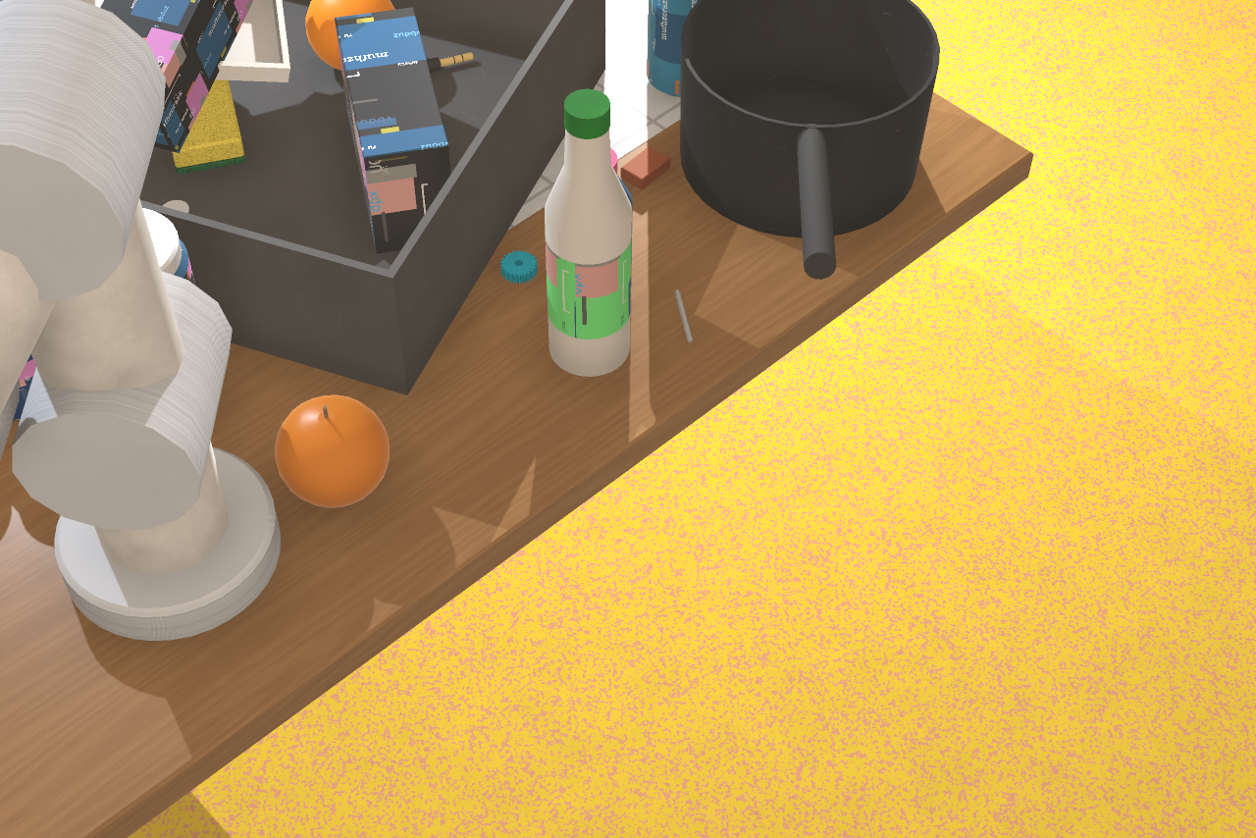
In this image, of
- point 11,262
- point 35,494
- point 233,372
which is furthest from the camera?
point 233,372

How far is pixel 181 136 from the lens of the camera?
4.557ft

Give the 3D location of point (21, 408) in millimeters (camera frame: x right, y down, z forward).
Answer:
(-428, -7, 1279)

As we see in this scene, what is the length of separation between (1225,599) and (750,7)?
99.8 centimetres

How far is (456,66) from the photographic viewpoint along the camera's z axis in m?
1.553

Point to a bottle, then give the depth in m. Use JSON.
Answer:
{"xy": [588, 246], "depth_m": 1.228}

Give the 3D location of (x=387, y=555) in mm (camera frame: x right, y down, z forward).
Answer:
(-162, 92, 1221)

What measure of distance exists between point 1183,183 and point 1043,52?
0.327m

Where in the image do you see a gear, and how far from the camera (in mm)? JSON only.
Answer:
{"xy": [518, 267], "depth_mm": 1389}

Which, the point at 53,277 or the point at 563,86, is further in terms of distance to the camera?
the point at 563,86

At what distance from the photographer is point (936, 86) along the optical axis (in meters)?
2.670

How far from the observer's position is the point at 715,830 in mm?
1883

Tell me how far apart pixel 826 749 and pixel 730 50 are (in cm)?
80.6

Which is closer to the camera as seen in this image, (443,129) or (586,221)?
(586,221)

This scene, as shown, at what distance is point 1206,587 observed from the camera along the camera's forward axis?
2.090 metres

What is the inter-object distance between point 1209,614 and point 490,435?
1.106 m

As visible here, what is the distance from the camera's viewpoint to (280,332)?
131.4cm

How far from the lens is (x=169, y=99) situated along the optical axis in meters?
1.354

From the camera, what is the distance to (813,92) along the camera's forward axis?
153.4 cm
